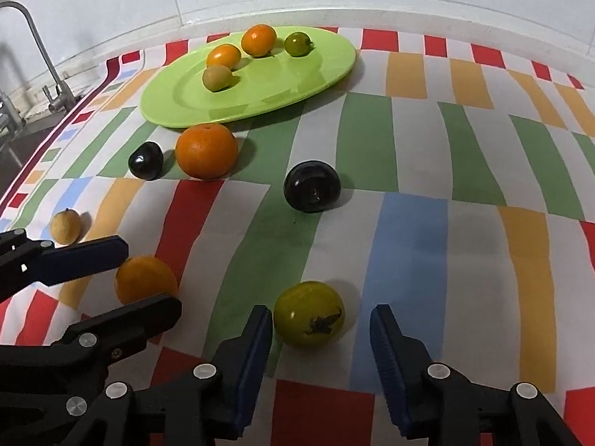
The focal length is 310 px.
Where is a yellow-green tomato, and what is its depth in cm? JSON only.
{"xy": [309, 312], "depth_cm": 11.4}
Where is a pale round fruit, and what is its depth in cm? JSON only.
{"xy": [66, 224], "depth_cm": 16.2}
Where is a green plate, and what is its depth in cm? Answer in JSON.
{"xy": [276, 80], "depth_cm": 25.9}
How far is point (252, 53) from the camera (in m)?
0.29
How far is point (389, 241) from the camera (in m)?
0.16
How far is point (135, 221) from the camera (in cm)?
17.9
